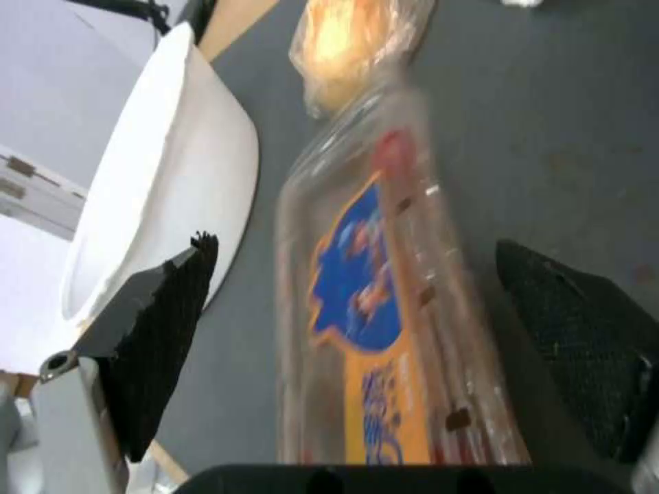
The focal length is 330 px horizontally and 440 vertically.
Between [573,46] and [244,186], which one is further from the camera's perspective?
[244,186]

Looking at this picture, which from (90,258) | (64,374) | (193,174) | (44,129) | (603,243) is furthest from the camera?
(44,129)

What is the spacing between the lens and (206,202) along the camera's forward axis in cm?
25.5

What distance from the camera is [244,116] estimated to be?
1.000ft

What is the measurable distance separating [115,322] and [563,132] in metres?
0.176

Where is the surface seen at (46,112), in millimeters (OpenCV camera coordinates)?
(-737, -266, 857)

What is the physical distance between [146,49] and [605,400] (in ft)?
3.981

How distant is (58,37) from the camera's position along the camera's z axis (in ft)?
2.903

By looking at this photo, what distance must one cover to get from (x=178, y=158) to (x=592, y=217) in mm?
236

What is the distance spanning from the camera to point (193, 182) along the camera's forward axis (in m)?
0.245

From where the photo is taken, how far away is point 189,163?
0.240 meters

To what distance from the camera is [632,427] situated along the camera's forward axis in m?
0.070

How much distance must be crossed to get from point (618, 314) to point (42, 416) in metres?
0.123

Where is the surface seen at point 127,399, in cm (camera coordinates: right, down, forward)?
(-4.6, 2.5, 7.6)

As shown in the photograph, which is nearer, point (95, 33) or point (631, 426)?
point (631, 426)

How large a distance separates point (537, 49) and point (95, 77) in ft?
3.732

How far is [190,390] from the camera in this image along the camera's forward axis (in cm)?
29.2

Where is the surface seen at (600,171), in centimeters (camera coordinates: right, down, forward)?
(10.7, -2.4, 13.4)

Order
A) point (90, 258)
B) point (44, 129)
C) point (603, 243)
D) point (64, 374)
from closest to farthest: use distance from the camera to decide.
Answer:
point (64, 374) → point (603, 243) → point (90, 258) → point (44, 129)

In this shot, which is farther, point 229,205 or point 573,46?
point 229,205

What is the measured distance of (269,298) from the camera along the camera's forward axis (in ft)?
0.829

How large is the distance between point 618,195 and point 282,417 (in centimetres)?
18.8

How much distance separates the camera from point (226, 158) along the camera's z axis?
270 millimetres
